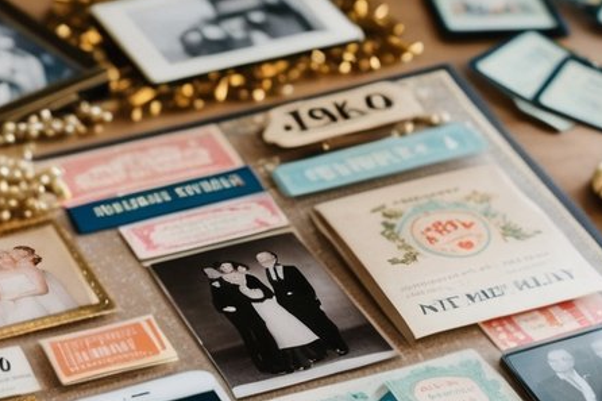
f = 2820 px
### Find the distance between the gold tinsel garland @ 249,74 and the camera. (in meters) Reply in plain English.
1.5 metres.

